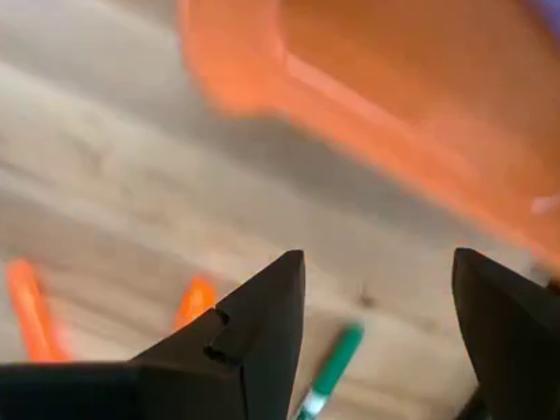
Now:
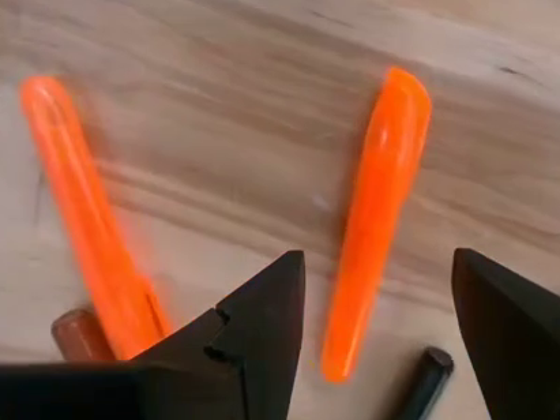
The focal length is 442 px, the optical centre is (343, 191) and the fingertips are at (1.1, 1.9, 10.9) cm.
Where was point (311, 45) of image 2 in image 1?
[158, 259]
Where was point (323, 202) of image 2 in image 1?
[163, 328]
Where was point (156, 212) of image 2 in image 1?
[72, 322]
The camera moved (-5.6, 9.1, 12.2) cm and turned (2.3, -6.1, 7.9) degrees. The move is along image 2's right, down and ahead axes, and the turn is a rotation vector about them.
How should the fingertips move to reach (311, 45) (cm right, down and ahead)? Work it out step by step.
In image 1: (158, 259)
Lens distortion: small
Without the rotation = (158, 259) rotated by (-2.3, 6.1, -7.9) degrees = (222, 295)
Parallax in y = 295 - 45 = 250 px
Pixels from centre = 295 - 191 = 104 px
Depth = (focal length · move down - pixels from centre · move ahead) / parallax = (442 · 9.1 - 104 · 12.2) / 250 = (4022.2 - 1268.8) / 250 = 2753.4 / 250 = 11.0 cm
Right of the camera = (x - centre x) · depth / focal length = (311 - 343) · 11.0 / 442 = -0.8 cm
Down from the camera = (y - centre y) · depth / focal length = (45 - 191) · 11.0 / 442 = -3.6 cm
From the fingertips = (right, down, depth) - fingertips = (-0.8, -3.6, 11.0) - (1.1, 1.9, 10.9) = (-1.9, -5.5, 0.1) cm
Between the fingers? no
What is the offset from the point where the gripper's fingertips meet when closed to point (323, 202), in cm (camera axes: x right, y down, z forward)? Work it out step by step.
In image 1: (163, 328)
Lens distortion: small
Without the rotation = (163, 328) rotated by (-2.3, 6.1, -7.9) degrees = (235, 362)
Parallax in y = 362 - 202 = 160 px
Pixels from centre = 362 - 191 = 171 px
Depth = (focal length · move down - pixels from centre · move ahead) / parallax = (442 · 9.1 - 171 · 12.2) / 160 = (4022.2 - 2086.2) / 160 = 1936 / 160 = 12.1 cm
Right of the camera = (x - centre x) · depth / focal length = (323 - 343) · 12.1 / 442 = -0.5 cm
Down from the camera = (y - centre y) · depth / focal length = (202 - 191) · 12.1 / 442 = 0.3 cm
From the fingertips = (right, down, depth) - fingertips = (-0.5, 0.3, 12.1) - (1.1, 1.9, 10.9) = (-1.6, -1.6, 1.2) cm
Between the fingers? no
